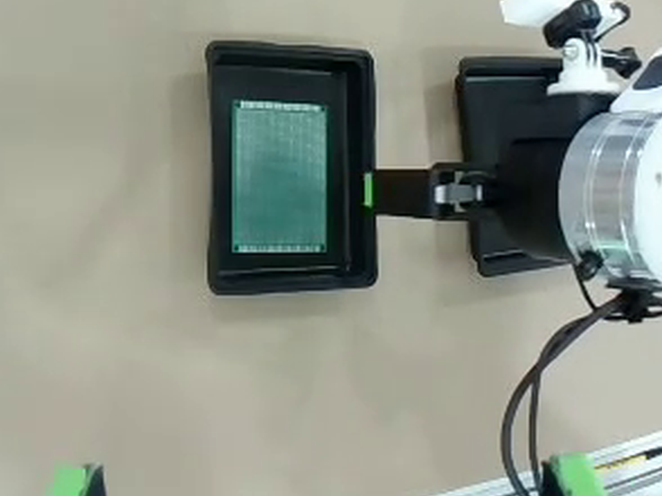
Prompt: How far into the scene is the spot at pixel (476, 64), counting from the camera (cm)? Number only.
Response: 67.9

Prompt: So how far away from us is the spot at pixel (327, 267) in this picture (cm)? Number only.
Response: 65.8

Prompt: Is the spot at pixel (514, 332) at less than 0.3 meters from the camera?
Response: No.

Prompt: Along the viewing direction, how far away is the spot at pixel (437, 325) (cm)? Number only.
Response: 70.7

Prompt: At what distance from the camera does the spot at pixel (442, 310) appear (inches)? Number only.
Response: 27.9

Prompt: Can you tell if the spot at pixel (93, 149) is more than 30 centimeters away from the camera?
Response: Yes.

